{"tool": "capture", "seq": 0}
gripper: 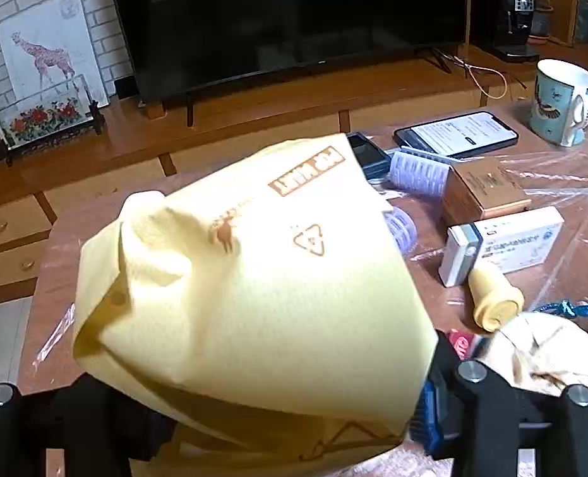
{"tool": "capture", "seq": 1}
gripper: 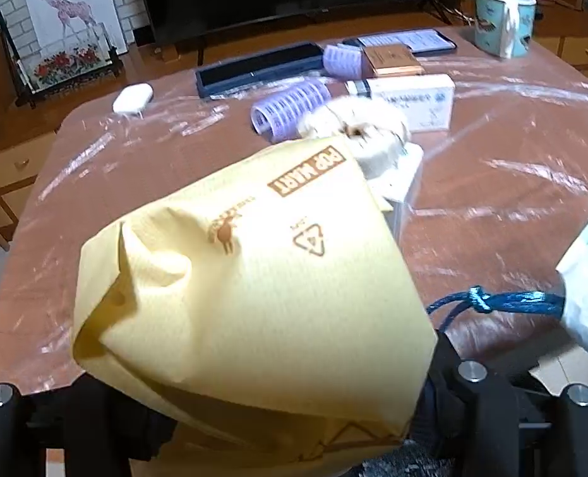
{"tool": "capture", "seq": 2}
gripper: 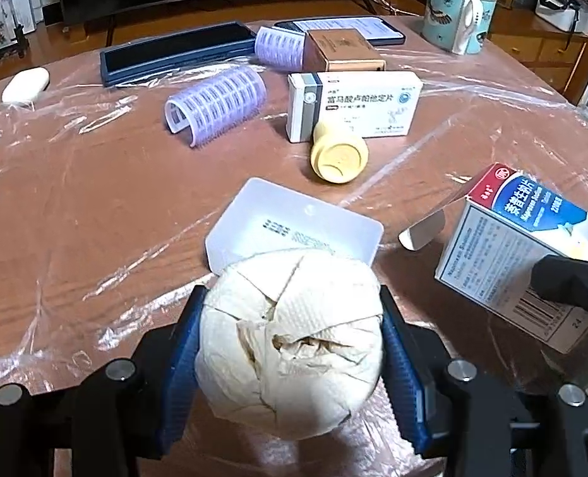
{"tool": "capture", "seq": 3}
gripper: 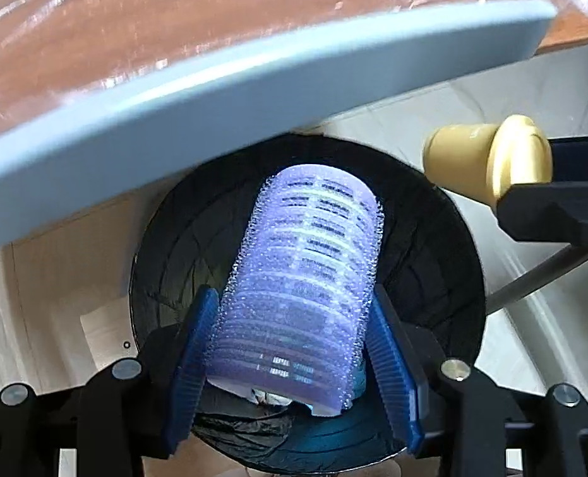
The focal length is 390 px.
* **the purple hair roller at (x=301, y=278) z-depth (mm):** 100
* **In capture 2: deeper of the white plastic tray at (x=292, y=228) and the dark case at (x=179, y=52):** dark case
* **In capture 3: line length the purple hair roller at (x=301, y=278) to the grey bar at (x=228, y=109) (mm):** 55
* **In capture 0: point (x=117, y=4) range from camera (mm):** 904
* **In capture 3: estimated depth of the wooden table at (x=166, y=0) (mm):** 143
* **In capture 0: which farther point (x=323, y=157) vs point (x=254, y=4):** point (x=254, y=4)
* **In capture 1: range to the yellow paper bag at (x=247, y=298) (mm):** 56
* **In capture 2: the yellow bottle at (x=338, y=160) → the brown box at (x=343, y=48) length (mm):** 91
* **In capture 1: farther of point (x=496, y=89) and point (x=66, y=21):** point (x=66, y=21)
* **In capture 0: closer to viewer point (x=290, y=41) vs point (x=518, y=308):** point (x=518, y=308)
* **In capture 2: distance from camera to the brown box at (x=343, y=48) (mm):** 256
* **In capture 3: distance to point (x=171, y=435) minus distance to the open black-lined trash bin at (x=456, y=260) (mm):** -202
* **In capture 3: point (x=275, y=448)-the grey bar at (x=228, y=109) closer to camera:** grey bar at (x=228, y=109)
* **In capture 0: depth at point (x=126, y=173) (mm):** 1122
